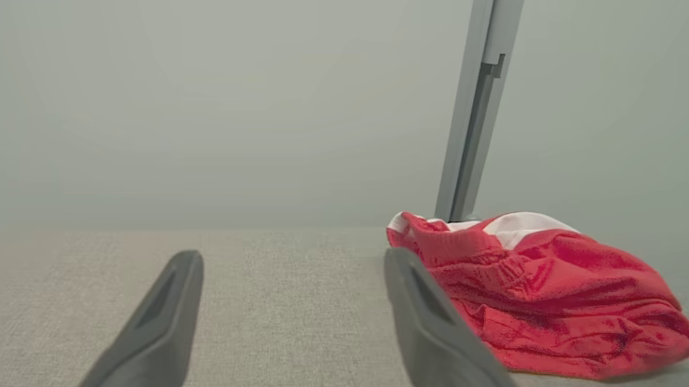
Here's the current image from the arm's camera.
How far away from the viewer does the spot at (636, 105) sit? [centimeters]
76.2 cm
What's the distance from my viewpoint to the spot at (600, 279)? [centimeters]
28.8 cm
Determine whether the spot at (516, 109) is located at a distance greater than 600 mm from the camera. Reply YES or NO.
YES
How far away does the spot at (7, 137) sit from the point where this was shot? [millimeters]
597 mm
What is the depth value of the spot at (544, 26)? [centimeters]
69.5 cm
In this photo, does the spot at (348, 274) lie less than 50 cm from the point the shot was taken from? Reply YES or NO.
YES
